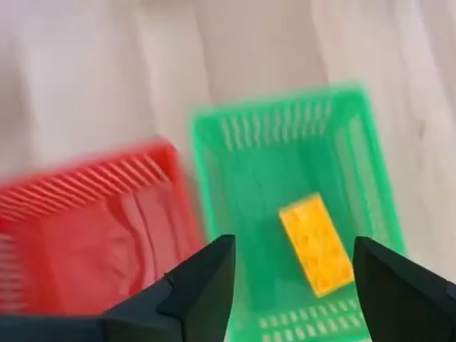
- Does the yellow block measure less than 2 in from side to side? Answer yes or no.
= yes
- In this picture, how far from the camera is the red basket, in inches? Just the number.
= 9.9
- The yellow block — depth, in inches? Just the number.
= 9.6
